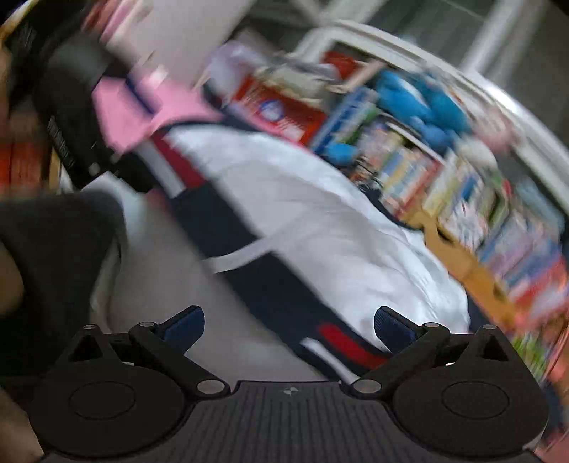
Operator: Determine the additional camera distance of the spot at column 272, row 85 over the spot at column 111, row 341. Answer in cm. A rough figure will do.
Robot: about 70 cm
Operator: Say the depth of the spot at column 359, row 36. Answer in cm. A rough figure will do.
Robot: about 82 cm
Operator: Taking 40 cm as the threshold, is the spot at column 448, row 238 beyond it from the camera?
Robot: yes
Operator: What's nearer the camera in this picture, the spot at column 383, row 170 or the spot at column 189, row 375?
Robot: the spot at column 189, row 375
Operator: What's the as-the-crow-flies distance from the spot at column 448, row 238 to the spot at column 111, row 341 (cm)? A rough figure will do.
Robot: about 77 cm
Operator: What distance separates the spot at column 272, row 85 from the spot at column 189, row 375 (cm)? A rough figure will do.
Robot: about 90 cm
